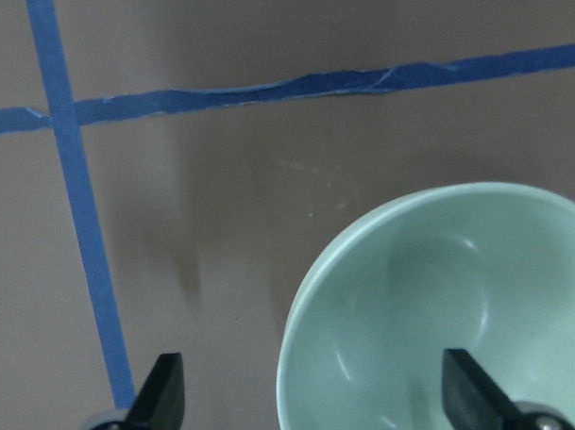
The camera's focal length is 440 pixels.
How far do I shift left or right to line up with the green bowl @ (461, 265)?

Right 0.068 m

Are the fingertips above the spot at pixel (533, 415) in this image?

Yes

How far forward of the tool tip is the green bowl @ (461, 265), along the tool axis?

0.034 m

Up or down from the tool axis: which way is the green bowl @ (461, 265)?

Up

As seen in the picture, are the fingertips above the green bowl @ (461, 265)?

No

